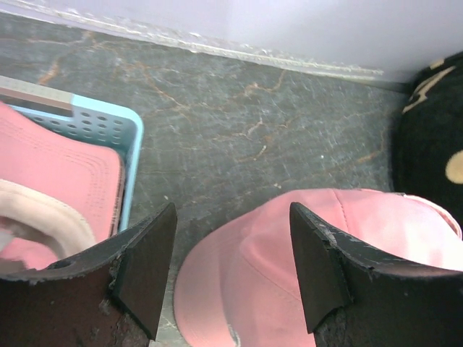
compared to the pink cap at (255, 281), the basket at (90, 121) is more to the left in this shot.
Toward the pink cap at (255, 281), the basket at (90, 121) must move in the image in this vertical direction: down.
